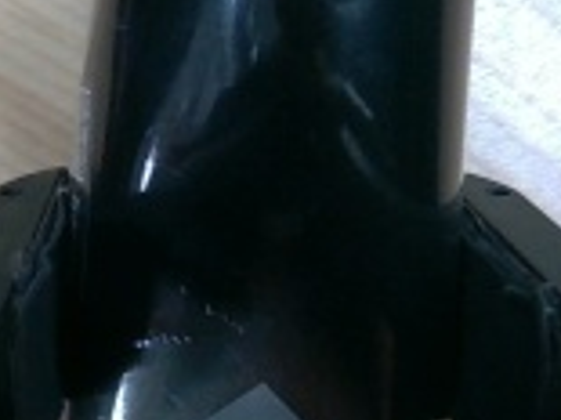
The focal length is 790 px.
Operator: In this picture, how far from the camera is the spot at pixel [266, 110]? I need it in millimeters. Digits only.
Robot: 76
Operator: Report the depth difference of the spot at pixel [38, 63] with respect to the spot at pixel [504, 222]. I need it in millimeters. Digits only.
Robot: 21
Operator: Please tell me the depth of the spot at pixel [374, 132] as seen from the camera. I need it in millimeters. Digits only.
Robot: 78
